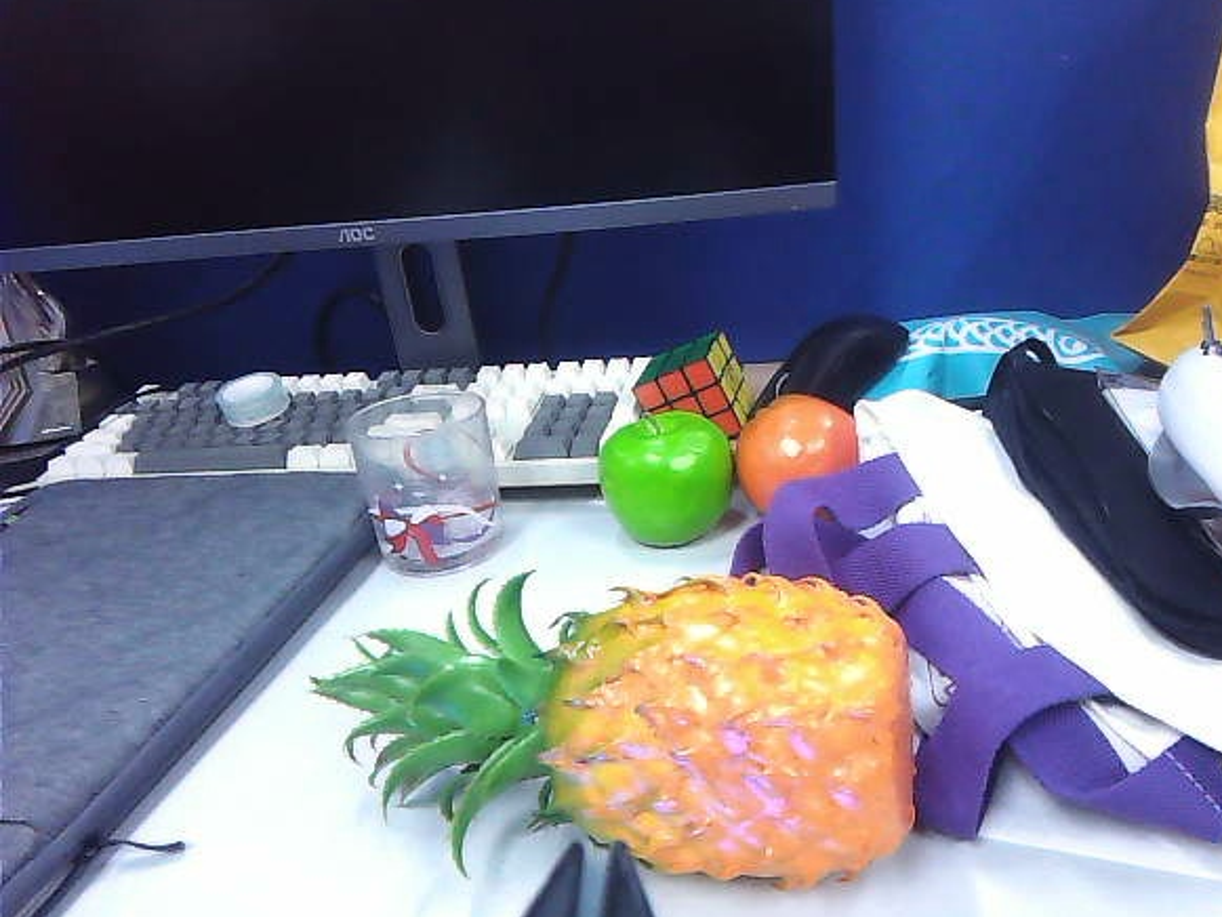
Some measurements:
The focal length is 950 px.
[request] Should a centred tool travel away from or towards the left side of the frame to grab the keyboard at column 316, row 432?
[reply] towards
[request] Would turning the camera left reduce the error in centring the smooth round orange fruit at column 796, row 444?
[reply] no
[request] If the colorful puzzle cube at column 697, row 377 and the pineapple swapped places, would the colorful puzzle cube at column 697, row 377 look smaller to the camera afterward?
[reply] no
